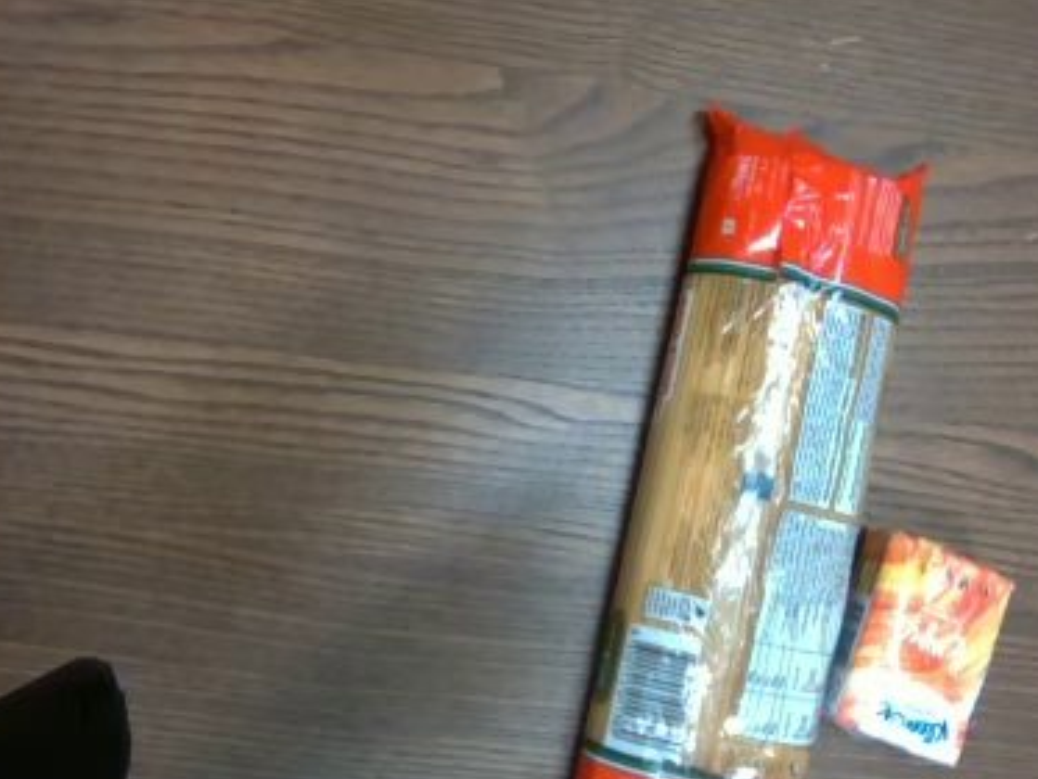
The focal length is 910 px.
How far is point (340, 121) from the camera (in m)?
0.349
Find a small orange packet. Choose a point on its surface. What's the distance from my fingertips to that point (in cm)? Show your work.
Where the fingertips would meet: pixel (585, 713), depth: about 9.5 cm
Small orange packet: pixel (930, 599), depth: about 33.3 cm
Forward = object depth - fingertip depth = 33.3 - 9.5 = 23.8 cm
Right of the fingertips: about 12.5 cm
Down from the fingertips: about 4.2 cm
Distance = sqrt(forward^2 + right^2 + down^2) = sqrt(23.8^2 + 12.5^2 + 4.2^2) = 27.2 cm
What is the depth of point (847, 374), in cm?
32.8
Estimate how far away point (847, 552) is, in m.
0.331
